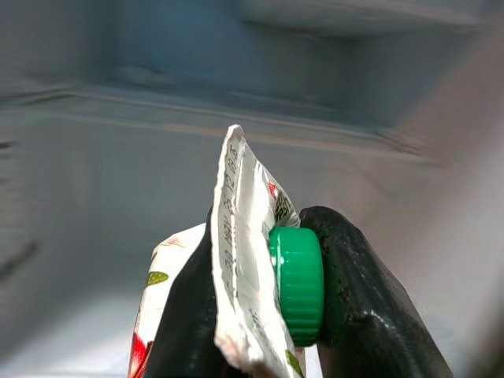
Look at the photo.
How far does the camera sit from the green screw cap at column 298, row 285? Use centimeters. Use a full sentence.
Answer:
From the lens, the green screw cap at column 298, row 285 is about 6.7 cm away.
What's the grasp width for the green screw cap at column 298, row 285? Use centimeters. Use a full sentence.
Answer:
The green screw cap at column 298, row 285 is approximately 1.0 cm in width.
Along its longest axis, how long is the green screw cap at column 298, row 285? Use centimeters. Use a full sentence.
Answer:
The longest side of the green screw cap at column 298, row 285 is approximately 2.6 cm.
